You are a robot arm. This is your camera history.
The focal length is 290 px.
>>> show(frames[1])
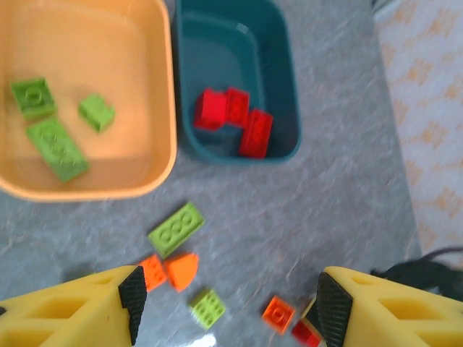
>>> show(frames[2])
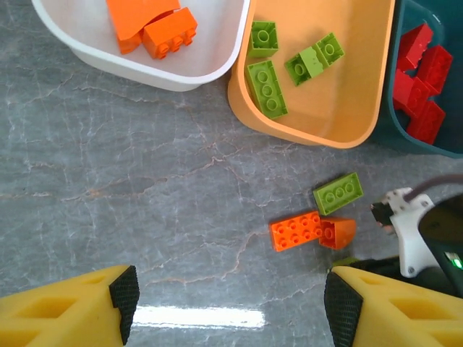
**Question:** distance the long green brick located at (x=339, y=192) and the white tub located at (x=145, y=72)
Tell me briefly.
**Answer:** Close to 10.3 inches.

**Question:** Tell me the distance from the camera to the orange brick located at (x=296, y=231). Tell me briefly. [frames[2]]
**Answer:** The orange brick located at (x=296, y=231) sits about 12.9 inches away.

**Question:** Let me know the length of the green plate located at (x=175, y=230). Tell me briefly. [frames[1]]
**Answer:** 2.6 inches, roughly.

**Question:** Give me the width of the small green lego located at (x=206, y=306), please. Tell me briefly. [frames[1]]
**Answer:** Around 1.4 inches across.

